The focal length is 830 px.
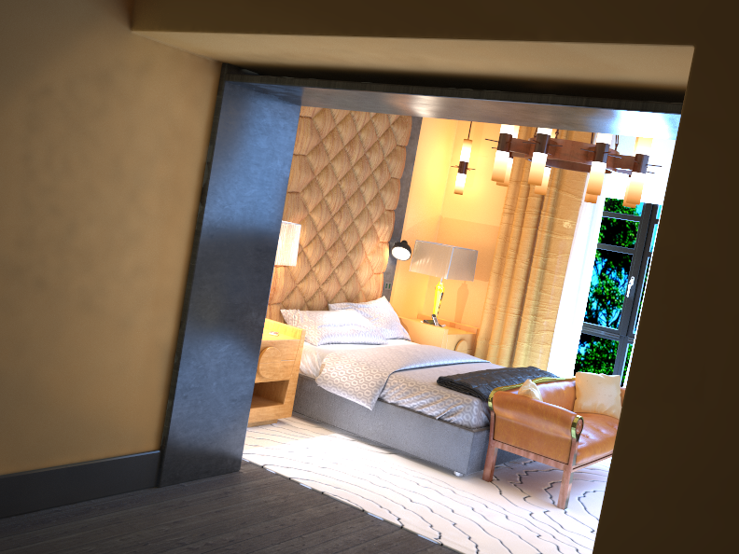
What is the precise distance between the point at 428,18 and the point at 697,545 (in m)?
1.84

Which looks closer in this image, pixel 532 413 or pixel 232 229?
pixel 232 229

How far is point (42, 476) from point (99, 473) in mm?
307

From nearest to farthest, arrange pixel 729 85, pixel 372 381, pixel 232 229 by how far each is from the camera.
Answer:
pixel 729 85
pixel 232 229
pixel 372 381

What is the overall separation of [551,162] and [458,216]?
8.02ft

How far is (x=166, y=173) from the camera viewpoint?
158 inches

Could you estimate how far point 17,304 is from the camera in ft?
11.6

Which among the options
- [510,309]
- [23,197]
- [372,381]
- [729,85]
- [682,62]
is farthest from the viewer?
[510,309]

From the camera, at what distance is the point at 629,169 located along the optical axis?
5299 mm

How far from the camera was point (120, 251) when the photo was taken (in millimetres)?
3899

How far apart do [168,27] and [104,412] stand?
1.81m

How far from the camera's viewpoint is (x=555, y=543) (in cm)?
445

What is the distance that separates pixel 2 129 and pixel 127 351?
3.97 feet

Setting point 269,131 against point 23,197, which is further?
point 269,131

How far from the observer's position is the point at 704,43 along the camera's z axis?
88.9 inches

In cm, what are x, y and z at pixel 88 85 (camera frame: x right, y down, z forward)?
(-121, -83, 361)

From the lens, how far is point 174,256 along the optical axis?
416cm

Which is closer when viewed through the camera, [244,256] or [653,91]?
[653,91]

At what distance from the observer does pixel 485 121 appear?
390 cm

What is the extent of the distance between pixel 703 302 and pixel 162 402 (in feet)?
9.50

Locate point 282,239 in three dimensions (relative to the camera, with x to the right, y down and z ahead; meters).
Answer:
(-0.60, -0.26, 5.69)

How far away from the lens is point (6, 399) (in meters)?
3.58

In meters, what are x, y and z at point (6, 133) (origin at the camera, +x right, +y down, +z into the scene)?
(-1.45, -0.57, 3.36)
